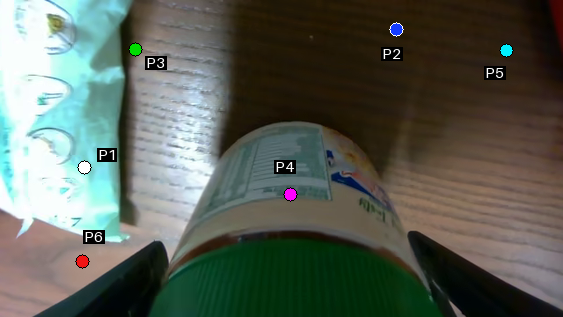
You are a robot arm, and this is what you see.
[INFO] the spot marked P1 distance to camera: 0.098 m.
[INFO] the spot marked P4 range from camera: 0.070 m.
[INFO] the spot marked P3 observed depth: 0.098 m.
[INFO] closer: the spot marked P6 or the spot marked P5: The spot marked P5.
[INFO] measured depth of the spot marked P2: 0.091 m.
